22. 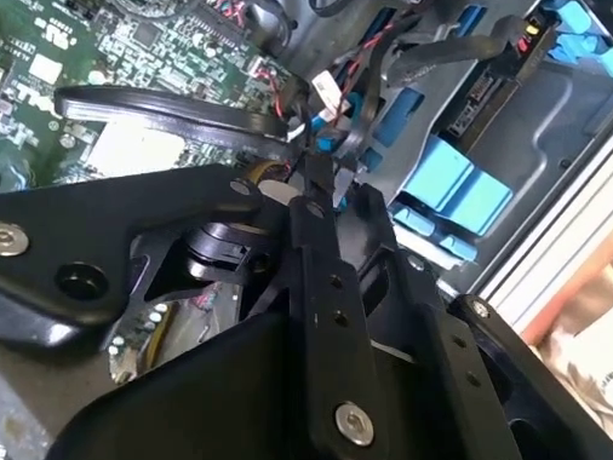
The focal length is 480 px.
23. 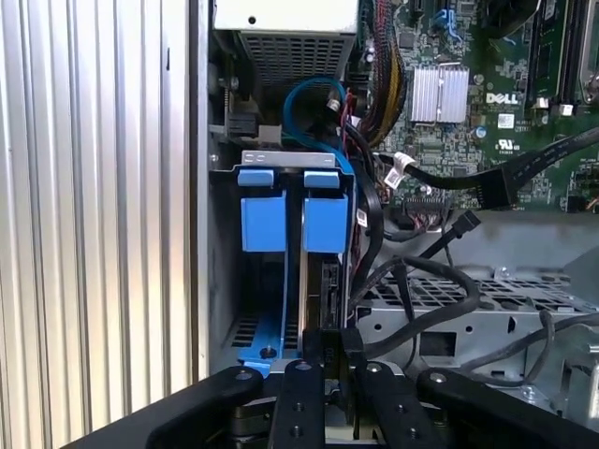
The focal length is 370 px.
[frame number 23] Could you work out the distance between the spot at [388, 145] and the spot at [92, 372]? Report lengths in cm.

About 34.4 centimeters

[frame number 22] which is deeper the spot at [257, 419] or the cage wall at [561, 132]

The cage wall at [561, 132]

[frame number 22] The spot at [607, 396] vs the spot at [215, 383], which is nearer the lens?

The spot at [215, 383]

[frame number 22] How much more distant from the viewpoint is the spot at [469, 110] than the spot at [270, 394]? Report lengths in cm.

About 12.7 centimeters

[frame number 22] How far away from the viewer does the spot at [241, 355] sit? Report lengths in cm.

About 7.6 centimeters

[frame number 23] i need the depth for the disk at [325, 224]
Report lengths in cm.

About 17.7 centimeters

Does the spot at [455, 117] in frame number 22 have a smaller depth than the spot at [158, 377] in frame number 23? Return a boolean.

True

